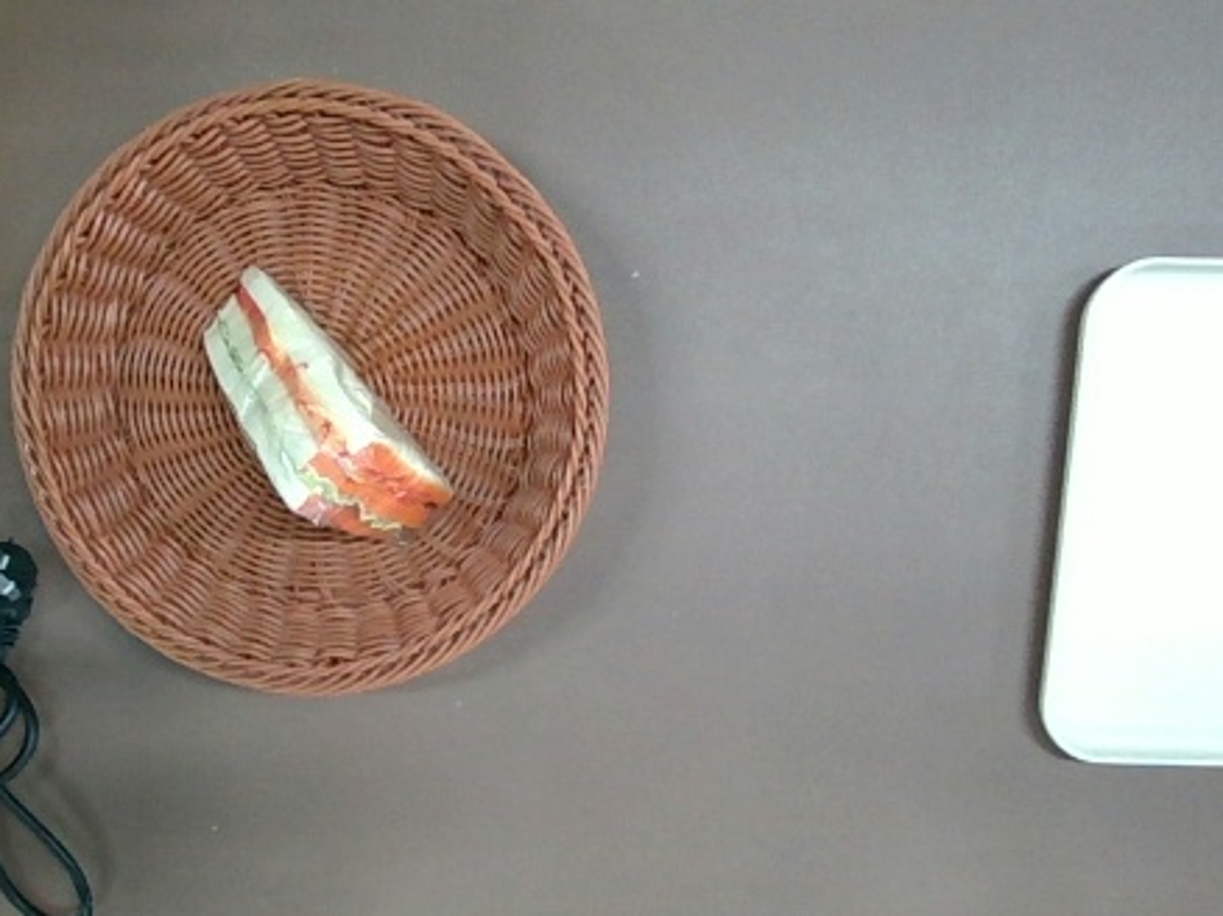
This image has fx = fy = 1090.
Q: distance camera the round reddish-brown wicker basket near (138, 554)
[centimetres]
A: Close to 56.6 centimetres.
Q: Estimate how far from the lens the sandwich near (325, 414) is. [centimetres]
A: 46.5 centimetres from the camera.
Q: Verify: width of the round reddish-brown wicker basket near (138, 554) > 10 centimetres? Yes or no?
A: Yes.
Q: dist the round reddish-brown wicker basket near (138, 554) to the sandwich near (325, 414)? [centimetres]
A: Somewhere around 16.2 centimetres.
